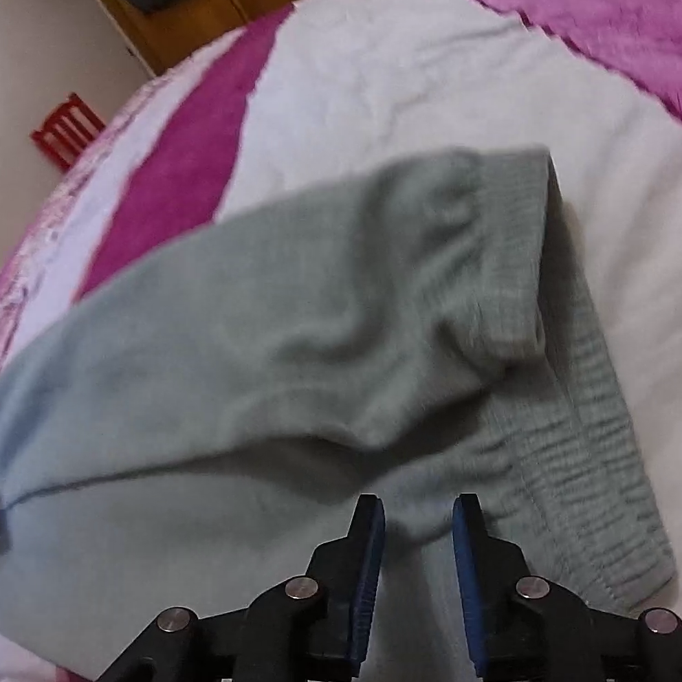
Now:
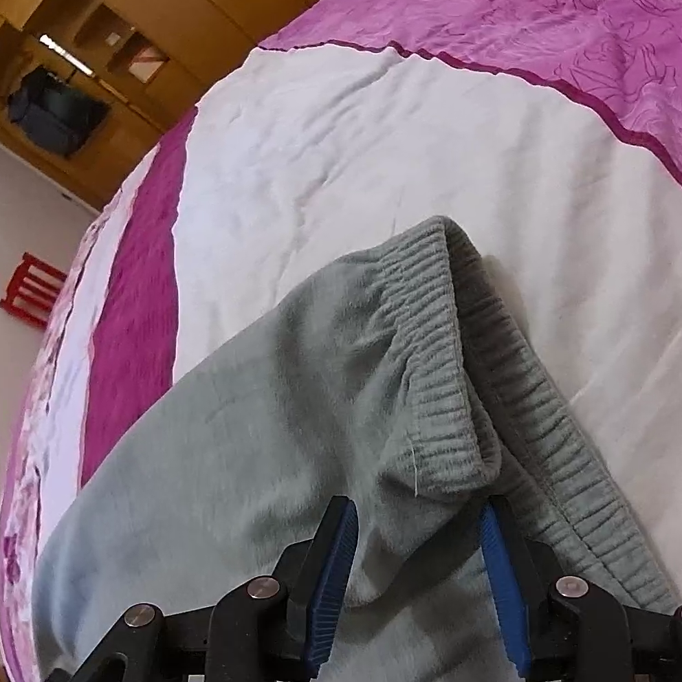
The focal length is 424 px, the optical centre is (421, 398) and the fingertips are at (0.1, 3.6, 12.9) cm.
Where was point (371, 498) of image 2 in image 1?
[413, 349]
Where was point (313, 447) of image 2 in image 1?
[366, 293]
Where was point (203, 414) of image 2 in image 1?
[252, 246]
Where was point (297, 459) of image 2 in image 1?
[347, 299]
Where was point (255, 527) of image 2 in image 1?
[280, 352]
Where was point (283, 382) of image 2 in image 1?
[358, 229]
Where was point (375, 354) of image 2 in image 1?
[454, 232]
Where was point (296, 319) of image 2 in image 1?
[388, 182]
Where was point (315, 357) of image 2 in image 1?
[395, 218]
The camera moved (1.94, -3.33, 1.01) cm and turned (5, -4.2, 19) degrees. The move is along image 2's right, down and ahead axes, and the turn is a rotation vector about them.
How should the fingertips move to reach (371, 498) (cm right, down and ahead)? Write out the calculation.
Match in image 1: (413, 349)
Lens distortion: small
With the camera's turn undone = (413, 349) rotated by (-5, 4.2, -19) degrees = (434, 386)
Parallax in y = 386 - 498 = -112 px
Pixels from centre = 386 - 398 = -12 px
Depth = (focal length * move down - pixels from centre * move ahead) / parallax = (424 * (-3.33) - (-12) * 1.01) / (-112) = (-1411.92 - (-12.12)) / (-112) = -1399.8 / (-112) = 12.5 cm
Right of the camera = (x - centre x) * depth / focal length = (371 - 421) * 12.5 / 424 = -1.5 cm
Down from the camera = (y - centre y) * depth / focal length = (498 - 398) * 12.5 / 424 = 2.9 cm
Offset = (right, down, depth) - fingertips = (-1.5, 2.9, 12.5) - (0.1, 3.6, 12.9) = (-1.6, -0.7, -0.4) cm
Between the fingers? yes
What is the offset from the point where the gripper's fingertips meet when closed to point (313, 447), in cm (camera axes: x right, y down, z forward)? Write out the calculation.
Match in image 1: (366, 293)
Lens distortion: small
With the camera's turn undone = (366, 293) rotated by (-5, 4.2, -19) degrees = (373, 350)
Parallax in y = 350 - 447 = -97 px
Pixels from centre = 350 - 398 = -48 px
Depth = (focal length * move down - pixels from centre * move ahead) / parallax = (424 * (-3.33) - (-48) * 1.01) / (-97) = (-1411.92 - (-48.48)) / (-97) = -1363.44 / (-97) = 14.1 cm
Right of the camera ≈ -3.7 cm
Down from the camera ≈ 1.7 cm
Offset = (right, down, depth) - fingertips = (-3.7, 1.7, 14.1) - (0.1, 3.6, 12.9) = (-3.8, -1.9, 1.2) cm
Between the fingers? no
